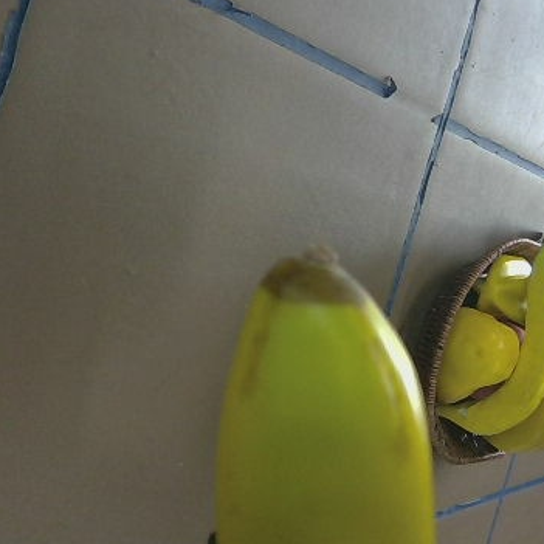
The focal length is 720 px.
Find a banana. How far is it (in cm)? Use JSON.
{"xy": [323, 436], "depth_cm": 12.7}
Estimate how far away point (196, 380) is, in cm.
47.9
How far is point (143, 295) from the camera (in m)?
0.431
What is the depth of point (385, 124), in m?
0.570
